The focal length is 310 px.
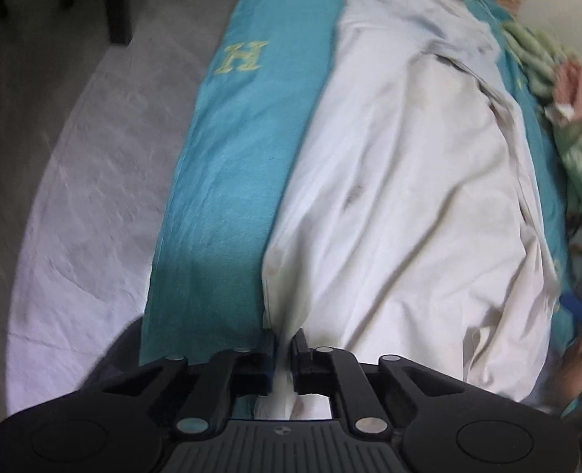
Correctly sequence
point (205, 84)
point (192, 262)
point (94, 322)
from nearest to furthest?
point (192, 262)
point (205, 84)
point (94, 322)

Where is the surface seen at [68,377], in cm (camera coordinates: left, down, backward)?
(43.4, 26.4, -43.2)

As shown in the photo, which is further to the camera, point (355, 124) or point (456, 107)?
point (456, 107)

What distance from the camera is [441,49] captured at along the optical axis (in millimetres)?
281

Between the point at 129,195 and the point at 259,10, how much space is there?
0.434 meters

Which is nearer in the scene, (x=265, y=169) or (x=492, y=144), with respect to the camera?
(x=265, y=169)

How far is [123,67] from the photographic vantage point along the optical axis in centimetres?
59.7

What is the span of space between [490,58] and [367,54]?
0.284m

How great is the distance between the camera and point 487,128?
27.8 centimetres

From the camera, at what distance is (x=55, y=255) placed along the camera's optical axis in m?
0.473

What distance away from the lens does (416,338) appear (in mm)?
183

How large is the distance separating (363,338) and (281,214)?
9.1cm

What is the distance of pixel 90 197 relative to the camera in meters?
0.520

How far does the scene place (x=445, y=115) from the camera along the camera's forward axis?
272mm

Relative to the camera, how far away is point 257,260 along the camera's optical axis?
0.194 m

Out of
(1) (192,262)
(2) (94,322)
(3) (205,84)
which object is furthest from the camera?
(2) (94,322)

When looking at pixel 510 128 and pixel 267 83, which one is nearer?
pixel 267 83

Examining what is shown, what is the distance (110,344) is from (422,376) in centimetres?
57.5

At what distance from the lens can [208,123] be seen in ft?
0.754

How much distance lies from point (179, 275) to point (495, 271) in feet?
0.841

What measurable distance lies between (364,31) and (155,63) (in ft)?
1.970

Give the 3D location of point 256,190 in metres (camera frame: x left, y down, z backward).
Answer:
(0.023, -0.032, -0.208)

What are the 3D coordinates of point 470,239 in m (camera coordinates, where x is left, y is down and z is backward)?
(-0.148, -0.001, -0.221)
